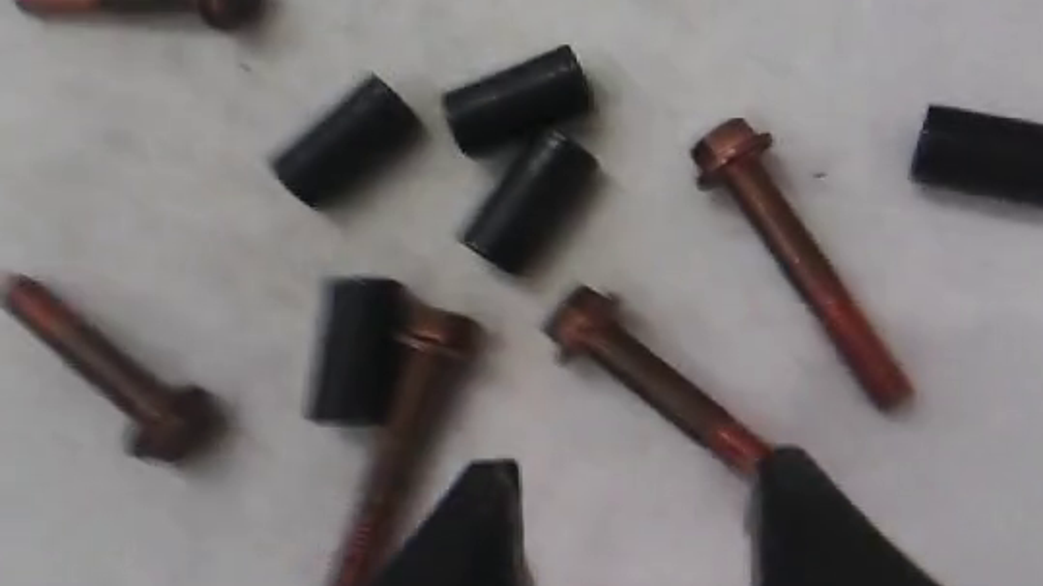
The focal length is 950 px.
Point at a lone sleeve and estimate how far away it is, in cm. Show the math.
Pixel: (1003, 157)
Edges: (993, 198), (1008, 118)
Size in the image = √((1008 − 993)² + (198 − 118)²) = 81 px
Physical size ≈ 1.7 cm
Distance = focal length × physical size / size in the image = 950 × 1.7 / 81 = 19.9 cm
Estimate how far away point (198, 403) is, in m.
0.212
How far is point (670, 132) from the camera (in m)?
0.221
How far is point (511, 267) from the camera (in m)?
0.210
